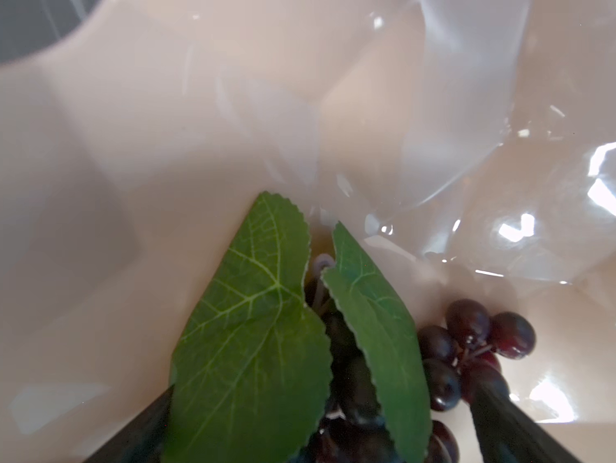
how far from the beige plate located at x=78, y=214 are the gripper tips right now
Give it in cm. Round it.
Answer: About 9 centimeters from the beige plate located at x=78, y=214.
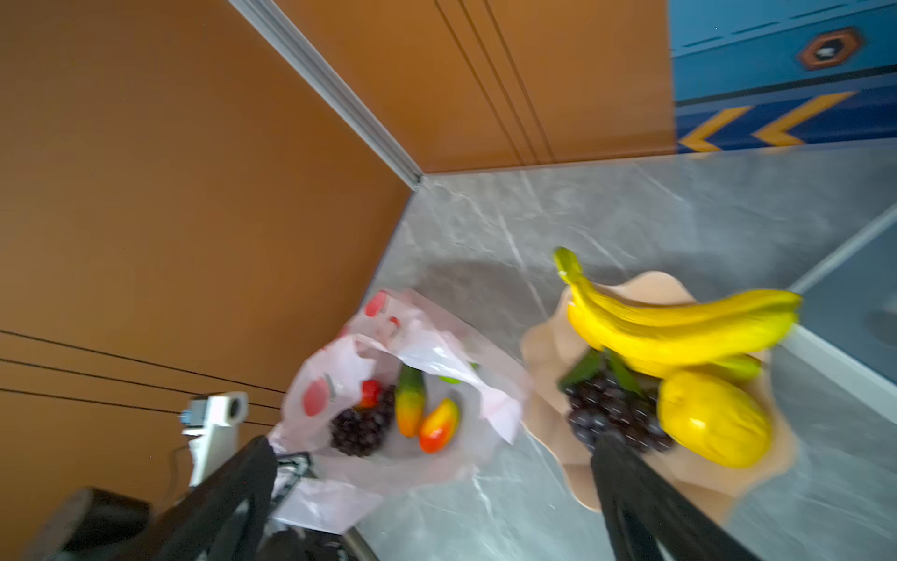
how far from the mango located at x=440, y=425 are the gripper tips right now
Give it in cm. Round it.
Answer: About 43 centimeters from the mango located at x=440, y=425.
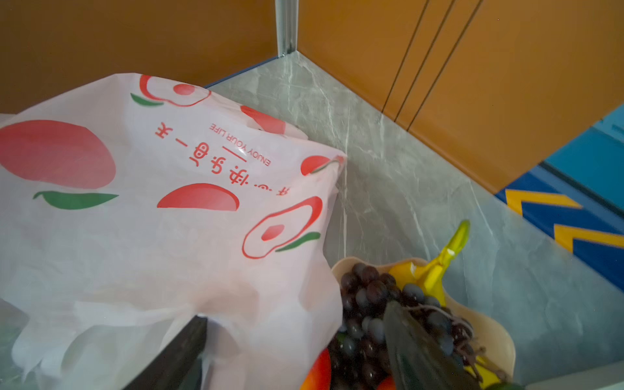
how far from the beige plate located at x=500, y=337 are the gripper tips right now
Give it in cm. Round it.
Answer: About 26 centimeters from the beige plate located at x=500, y=337.
